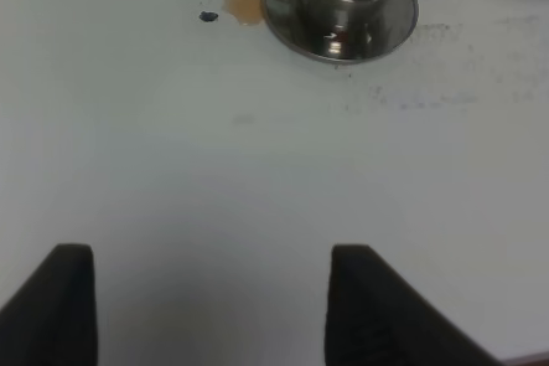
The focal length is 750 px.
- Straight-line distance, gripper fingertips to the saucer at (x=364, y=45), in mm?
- Approx. 328mm
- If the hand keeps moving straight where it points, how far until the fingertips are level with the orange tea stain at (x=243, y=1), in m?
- Approx. 0.344m
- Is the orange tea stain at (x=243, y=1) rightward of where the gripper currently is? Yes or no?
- Yes
